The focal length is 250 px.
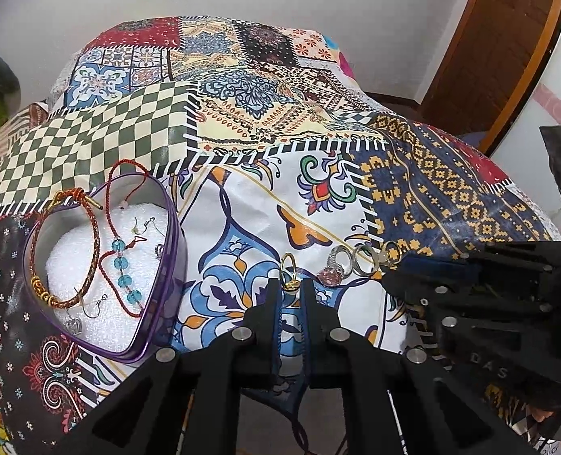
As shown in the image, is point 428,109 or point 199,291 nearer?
point 199,291

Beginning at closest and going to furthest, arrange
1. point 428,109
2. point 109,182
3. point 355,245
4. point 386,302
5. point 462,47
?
1. point 109,182
2. point 386,302
3. point 355,245
4. point 462,47
5. point 428,109

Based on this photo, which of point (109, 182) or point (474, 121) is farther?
point (474, 121)

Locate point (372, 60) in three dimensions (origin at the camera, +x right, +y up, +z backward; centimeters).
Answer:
(64.9, 121.6, -140.6)

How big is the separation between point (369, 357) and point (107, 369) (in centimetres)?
12.1

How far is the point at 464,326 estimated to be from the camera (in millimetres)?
82

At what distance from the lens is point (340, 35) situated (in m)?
1.191

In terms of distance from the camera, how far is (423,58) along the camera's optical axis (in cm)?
142.6

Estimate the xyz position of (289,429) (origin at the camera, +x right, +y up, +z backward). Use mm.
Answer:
(3, -94, -86)

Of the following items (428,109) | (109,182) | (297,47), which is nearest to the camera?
(109,182)

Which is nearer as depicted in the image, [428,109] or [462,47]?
[462,47]

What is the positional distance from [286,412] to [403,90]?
2334 millimetres

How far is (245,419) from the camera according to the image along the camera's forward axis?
8.4cm

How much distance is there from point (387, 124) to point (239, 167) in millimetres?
198

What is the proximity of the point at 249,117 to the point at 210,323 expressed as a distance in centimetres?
16.5

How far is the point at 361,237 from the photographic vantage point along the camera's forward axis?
0.169 m

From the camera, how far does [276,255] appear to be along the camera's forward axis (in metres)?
0.148

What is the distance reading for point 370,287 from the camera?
0.149m

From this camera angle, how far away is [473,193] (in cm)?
16.7

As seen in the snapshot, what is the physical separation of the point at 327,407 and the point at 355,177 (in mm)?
156

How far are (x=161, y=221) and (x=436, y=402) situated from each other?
141 mm

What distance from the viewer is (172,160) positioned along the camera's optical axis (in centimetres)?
15.0

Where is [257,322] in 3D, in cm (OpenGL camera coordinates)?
(-0.9, -3.6, -8.9)
